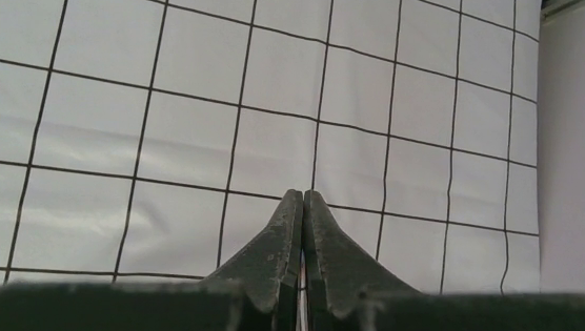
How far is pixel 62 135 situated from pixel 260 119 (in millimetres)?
171

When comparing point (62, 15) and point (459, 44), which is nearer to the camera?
point (62, 15)

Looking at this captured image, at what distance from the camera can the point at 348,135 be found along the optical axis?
1.527 ft

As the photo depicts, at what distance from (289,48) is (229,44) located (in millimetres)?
61

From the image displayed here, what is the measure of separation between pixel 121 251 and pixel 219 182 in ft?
0.331

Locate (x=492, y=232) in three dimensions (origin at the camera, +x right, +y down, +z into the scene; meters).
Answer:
(0.229, 0.076, 0.511)

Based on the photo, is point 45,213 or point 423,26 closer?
point 45,213

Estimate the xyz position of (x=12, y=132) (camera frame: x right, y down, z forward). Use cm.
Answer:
(-22.7, -2.7, 37.2)

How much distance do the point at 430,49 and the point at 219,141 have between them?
0.865ft

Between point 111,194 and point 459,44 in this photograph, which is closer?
point 111,194

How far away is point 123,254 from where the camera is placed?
1.276 ft

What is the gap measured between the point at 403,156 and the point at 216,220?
0.683ft

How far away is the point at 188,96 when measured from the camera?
41.9cm

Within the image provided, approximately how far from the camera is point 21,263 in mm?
366

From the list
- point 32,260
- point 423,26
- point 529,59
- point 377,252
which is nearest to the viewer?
point 32,260

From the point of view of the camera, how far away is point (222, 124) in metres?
0.426

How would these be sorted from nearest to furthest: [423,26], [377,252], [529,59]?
[377,252] < [423,26] < [529,59]

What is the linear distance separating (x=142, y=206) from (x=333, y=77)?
0.223 metres

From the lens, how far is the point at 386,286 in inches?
2.87

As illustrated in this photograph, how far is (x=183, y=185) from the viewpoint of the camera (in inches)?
16.16

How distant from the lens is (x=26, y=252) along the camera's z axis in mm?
368

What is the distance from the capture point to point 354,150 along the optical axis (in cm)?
46.6

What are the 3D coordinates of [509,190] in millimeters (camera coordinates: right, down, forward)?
(255, 29, 524)
